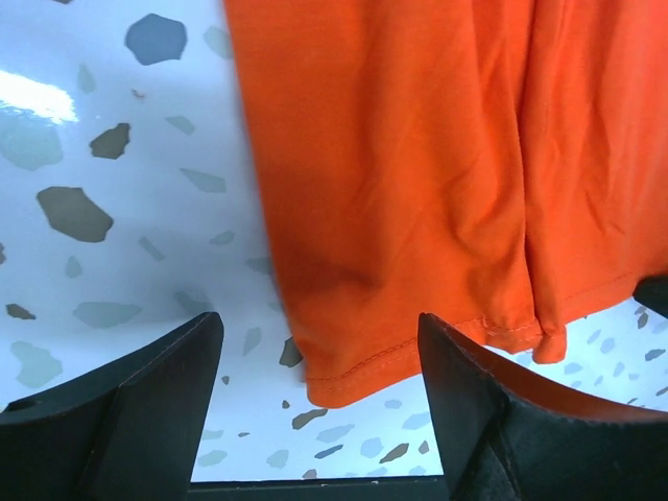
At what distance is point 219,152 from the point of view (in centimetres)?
12.7

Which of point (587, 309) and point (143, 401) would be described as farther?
point (587, 309)

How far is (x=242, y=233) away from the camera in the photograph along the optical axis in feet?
0.470

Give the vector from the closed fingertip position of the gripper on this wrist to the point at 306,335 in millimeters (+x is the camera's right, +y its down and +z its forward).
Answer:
(-6, 9, 17)

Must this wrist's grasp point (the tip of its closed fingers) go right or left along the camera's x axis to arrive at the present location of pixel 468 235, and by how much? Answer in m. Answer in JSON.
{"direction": "right", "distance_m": 0.061}

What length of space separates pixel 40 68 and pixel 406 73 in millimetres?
101

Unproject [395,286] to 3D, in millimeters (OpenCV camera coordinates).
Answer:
(23, 14, 172)

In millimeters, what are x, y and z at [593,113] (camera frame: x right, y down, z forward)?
(100, -56, 160)

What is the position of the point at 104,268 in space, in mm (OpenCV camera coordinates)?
(-78, 5, 134)

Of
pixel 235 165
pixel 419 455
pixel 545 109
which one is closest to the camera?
pixel 235 165

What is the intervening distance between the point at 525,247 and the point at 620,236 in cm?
6.2

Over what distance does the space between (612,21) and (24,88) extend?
18.4cm

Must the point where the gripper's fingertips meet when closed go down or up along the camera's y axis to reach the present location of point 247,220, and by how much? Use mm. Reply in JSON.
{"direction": "up", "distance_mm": 36}

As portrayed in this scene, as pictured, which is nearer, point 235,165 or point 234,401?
point 235,165

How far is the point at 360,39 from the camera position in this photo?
0.389 feet

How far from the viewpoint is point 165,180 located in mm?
126

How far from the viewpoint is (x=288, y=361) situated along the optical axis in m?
0.180

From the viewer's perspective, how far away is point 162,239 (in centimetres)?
13.5

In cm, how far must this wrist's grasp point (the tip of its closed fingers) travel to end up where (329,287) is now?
1.7

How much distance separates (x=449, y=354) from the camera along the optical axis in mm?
107

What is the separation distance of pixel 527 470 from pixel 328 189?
0.331ft

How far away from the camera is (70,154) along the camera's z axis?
4.52 inches

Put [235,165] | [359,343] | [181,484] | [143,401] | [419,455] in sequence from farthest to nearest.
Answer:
[419,455] → [359,343] → [235,165] → [181,484] → [143,401]

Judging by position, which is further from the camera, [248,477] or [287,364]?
[248,477]

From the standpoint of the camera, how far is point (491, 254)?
0.176 metres

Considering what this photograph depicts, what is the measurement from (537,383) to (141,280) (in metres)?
0.125
